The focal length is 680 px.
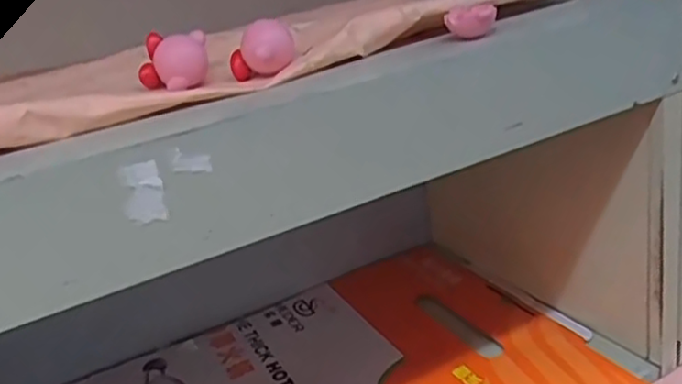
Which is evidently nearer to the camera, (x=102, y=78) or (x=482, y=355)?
(x=102, y=78)

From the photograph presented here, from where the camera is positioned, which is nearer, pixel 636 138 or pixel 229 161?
pixel 229 161

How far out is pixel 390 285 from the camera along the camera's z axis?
65.6 centimetres

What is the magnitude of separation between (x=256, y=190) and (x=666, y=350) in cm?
35.7

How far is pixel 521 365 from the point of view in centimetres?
52.5

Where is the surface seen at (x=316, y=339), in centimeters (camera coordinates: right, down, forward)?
(-2.1, 13.0, 60.0)

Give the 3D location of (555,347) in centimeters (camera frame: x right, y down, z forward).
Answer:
(16.8, 12.2, 53.4)

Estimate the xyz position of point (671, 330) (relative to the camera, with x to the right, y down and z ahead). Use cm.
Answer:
(24.0, 10.0, 49.5)

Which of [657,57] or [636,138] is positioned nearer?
[657,57]

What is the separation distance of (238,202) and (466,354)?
0.304 m

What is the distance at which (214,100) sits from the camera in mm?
342

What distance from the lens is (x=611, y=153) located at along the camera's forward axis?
1.618ft

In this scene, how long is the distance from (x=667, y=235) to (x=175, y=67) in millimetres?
337

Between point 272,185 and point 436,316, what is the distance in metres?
0.324

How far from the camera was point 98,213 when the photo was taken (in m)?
0.283

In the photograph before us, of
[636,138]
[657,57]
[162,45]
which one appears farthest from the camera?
[636,138]

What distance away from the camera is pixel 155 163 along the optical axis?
11.24 inches

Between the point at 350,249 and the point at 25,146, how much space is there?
0.426 m

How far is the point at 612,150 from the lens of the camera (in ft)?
1.606

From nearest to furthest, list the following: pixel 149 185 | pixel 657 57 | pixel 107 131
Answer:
pixel 149 185 < pixel 107 131 < pixel 657 57

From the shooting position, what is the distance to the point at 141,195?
0.287m

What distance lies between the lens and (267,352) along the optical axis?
1.943 ft

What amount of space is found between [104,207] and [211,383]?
1.051 ft
